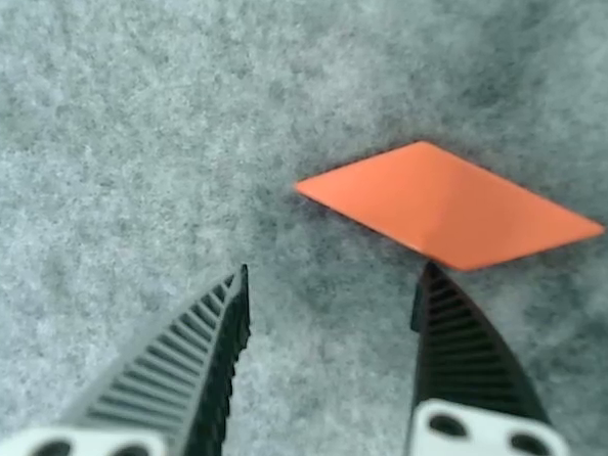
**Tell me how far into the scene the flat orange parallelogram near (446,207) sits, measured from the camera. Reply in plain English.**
Its depth is about 117 millimetres.

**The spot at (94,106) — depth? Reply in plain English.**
The spot at (94,106) sits about 129 millimetres away.

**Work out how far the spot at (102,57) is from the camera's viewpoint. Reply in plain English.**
Approximately 126 millimetres.

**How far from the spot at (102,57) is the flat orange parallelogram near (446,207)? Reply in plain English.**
approx 101 millimetres

